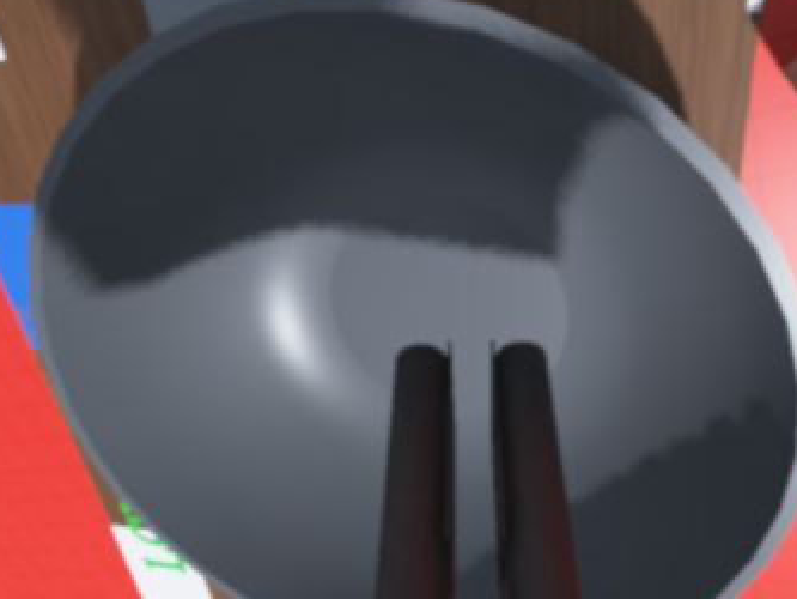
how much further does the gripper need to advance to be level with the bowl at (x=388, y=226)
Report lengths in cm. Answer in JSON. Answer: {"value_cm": 5.4}
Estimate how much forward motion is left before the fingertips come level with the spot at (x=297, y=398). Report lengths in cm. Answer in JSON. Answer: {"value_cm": 4.1}
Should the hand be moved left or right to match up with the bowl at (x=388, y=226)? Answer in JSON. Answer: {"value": "left"}
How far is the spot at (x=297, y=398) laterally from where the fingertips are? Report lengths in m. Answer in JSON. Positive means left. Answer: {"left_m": 0.048}
